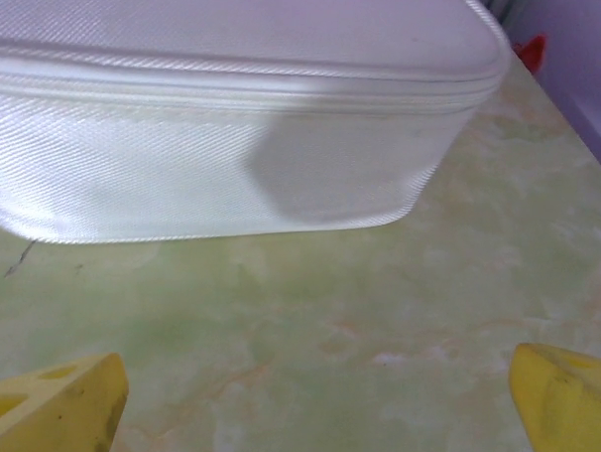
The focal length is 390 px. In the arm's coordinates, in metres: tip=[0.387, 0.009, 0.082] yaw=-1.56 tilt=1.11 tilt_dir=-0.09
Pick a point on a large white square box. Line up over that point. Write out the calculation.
Large white square box: pixel (238, 127)
Spot straight below the gripper: (284, 424)
Offset right in the image: about -0.027 m
Offset up in the image: about 0.079 m
Image right, in the arm's axes = (cos(yaw), sin(yaw)) = (cos(-1.56), sin(-1.56)) = (0.011, -1.000)
Image up, in the arm's axes = (-sin(yaw), cos(yaw)) = (1.000, 0.011)
Move = offset right * image right + offset up * image up = -0.027 * (0.011, -1.000) + 0.079 * (1.000, 0.011) = (0.079, 0.028) m
New position = tip + move = (0.387, 0.009) + (0.079, 0.028) = (0.466, 0.037) m
Length of the move = sqrt(0.079^2 + 0.028^2) = 0.084 m
Already lined up (within 0.02 m)? 0.084 >= 0.02, so no
